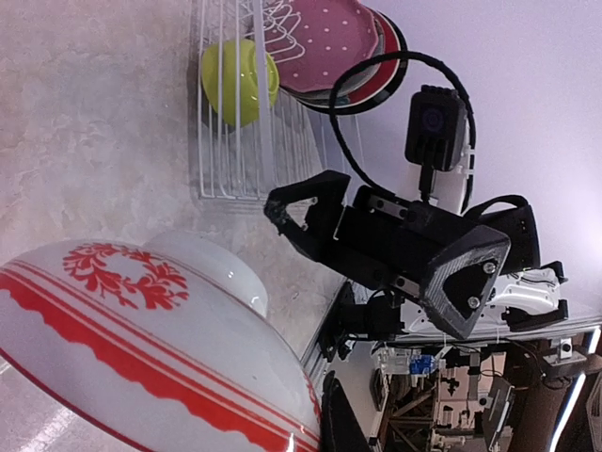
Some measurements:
Give an estimate of the distance between the lime-green bowl located at (245, 80) and the pink dotted plate located at (324, 38). Answer: 0.199m
Let me know the depth of the pink dotted plate located at (324, 38). Answer: 0.447m
Determine the distance from the spot at pixel (575, 191) to the spot at pixel (224, 170). Answer: 0.728m
From this vantage point, how far off is the lime-green bowl located at (245, 80)? Answer: 0.330m
Taking depth into account, what's the distance between the spot at pixel (480, 386) and the spot at pixel (494, 400)? Answer: 0.097m
The spot at pixel (575, 191) — depth? Answer: 0.567m
Where along the depth axis is the spot at pixel (480, 386), counting from the camera? Answer: 0.843m
depth of the spot at pixel (487, 260) Answer: 0.166m
